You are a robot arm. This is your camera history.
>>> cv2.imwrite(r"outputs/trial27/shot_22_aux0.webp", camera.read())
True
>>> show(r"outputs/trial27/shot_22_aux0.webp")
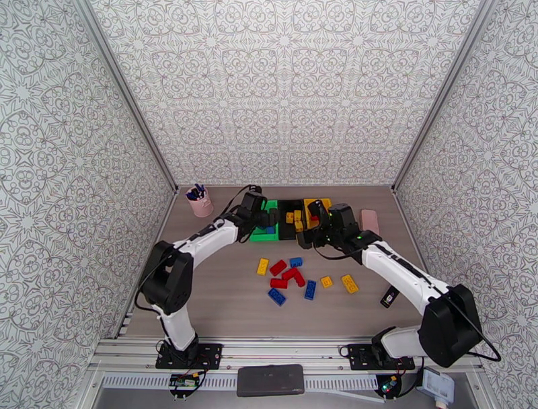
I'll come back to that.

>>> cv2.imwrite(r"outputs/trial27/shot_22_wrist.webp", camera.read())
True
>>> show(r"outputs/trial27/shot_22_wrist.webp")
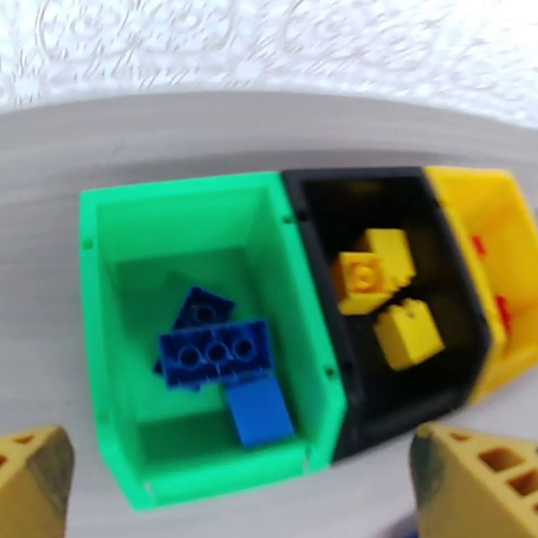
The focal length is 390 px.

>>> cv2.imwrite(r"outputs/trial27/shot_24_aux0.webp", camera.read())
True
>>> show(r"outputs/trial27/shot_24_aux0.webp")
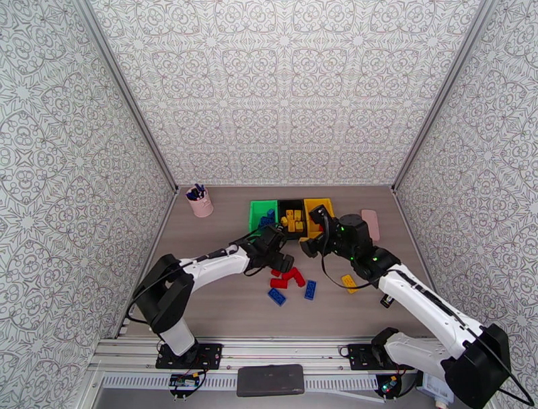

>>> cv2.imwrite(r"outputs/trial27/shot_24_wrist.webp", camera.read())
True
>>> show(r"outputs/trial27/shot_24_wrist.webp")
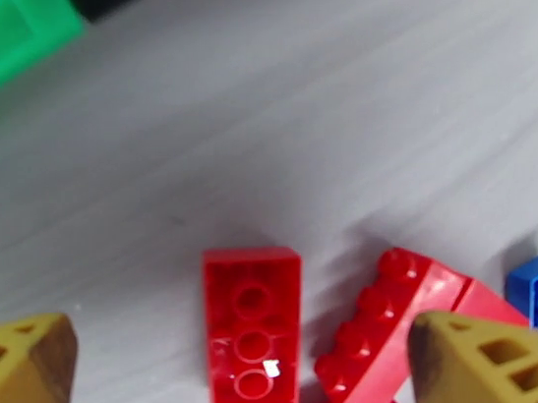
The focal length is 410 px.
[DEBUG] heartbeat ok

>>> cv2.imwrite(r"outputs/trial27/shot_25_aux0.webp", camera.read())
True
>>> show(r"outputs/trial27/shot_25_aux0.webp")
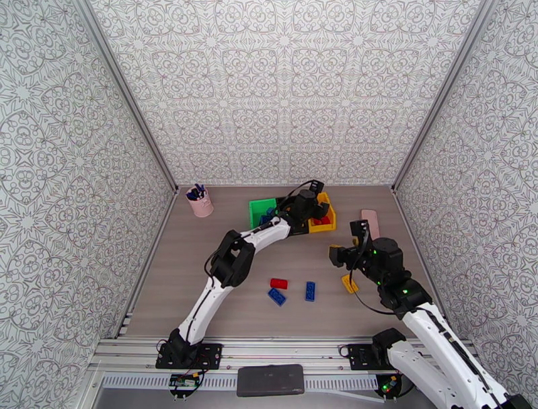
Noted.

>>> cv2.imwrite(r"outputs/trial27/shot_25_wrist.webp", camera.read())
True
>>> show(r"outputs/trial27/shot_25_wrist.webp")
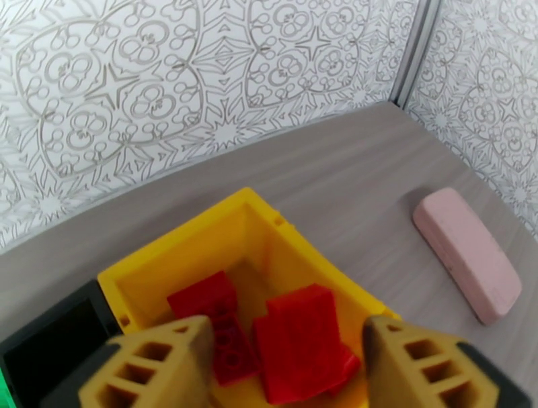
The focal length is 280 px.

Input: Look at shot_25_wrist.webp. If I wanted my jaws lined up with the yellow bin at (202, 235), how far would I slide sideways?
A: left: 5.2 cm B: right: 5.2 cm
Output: A: left: 5.2 cm
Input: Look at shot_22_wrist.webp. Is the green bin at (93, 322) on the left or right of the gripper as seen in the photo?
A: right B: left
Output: B: left
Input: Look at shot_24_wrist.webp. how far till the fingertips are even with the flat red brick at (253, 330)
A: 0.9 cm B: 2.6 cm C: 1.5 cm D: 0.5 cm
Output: B: 2.6 cm
